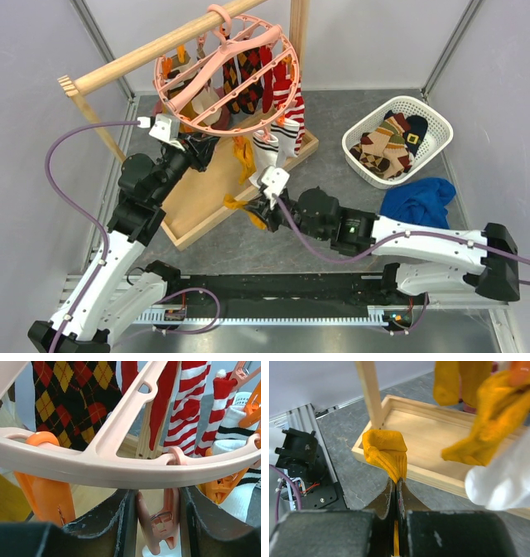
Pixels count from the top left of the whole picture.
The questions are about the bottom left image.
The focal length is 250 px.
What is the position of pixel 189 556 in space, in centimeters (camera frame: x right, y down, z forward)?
(2.1, 3.4, 8.6)

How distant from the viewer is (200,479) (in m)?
0.116

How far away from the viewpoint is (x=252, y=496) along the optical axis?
0.588m

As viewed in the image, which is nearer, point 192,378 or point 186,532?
point 186,532

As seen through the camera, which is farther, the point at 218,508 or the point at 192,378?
the point at 192,378

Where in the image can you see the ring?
(114, 470)

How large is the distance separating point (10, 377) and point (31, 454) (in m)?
0.041

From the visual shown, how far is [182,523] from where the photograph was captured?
4.34 inches

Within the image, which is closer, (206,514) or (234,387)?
(206,514)

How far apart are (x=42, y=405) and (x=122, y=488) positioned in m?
0.373

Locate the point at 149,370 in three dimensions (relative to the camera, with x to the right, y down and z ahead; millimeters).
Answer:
(11, -54, 147)

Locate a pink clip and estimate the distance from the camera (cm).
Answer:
(162, 520), 13.1 cm

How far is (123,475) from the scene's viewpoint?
102 millimetres

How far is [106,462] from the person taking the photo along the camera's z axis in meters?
0.098

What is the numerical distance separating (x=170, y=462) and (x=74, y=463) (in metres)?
0.043

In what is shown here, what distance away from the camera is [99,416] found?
0.458 m

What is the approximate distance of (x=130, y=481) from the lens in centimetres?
10.5

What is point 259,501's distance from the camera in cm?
57.9

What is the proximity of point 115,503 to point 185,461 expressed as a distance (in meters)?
0.037
